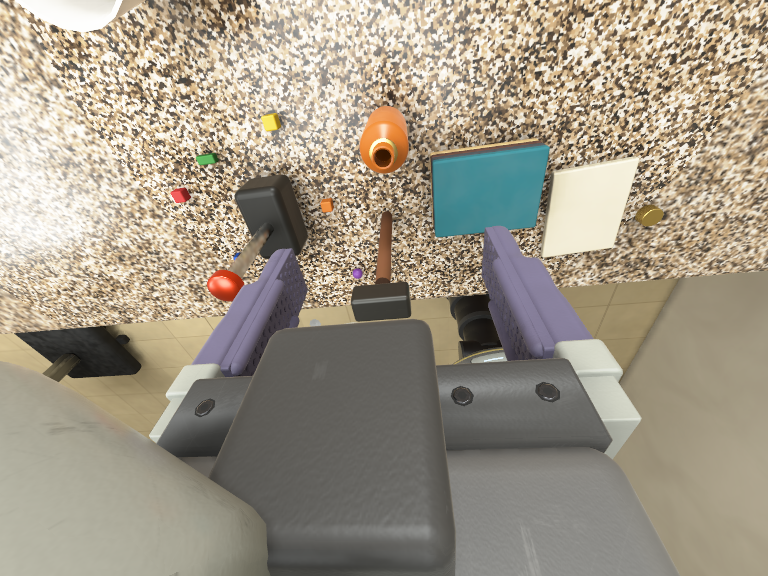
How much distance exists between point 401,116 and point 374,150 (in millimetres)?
105

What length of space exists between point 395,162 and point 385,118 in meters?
0.041

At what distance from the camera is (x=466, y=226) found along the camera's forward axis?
0.397 m

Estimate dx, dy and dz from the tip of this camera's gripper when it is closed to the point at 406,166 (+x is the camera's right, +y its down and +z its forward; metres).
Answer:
(0.027, -0.145, 0.237)

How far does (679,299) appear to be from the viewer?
5.261 ft

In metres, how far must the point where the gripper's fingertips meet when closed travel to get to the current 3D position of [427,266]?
0.341

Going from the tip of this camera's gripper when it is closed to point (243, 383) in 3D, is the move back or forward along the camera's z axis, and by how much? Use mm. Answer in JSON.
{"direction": "back", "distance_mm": 80}

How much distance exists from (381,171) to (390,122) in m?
0.044

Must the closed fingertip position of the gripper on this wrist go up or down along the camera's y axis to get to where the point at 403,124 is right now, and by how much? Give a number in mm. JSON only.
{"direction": "up", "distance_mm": 154}

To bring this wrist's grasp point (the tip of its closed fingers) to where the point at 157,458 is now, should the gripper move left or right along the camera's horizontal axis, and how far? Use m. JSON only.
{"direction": "left", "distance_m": 0.025}

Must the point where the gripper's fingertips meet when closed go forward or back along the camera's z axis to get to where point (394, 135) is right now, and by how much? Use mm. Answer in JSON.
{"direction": "forward", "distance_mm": 121}

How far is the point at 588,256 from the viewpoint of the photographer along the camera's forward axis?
47.0 cm

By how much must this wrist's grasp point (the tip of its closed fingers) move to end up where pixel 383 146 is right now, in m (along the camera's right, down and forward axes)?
(-0.003, -0.108, 0.104)

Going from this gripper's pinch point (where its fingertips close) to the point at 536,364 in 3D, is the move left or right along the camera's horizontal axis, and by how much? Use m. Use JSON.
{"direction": "right", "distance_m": 0.033}

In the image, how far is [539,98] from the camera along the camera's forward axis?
1.128ft

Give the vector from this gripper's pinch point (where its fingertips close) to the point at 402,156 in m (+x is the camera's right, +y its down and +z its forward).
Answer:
(0.015, -0.113, 0.134)

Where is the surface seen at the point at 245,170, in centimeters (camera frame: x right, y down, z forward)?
(-18.5, -15.7, 40.5)

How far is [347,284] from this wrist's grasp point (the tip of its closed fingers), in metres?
0.368

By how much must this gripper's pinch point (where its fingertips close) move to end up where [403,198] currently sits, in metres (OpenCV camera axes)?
(0.025, -0.111, 0.264)

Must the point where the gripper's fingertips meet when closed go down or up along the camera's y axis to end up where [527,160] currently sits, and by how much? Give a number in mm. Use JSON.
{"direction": "up", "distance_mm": 131}
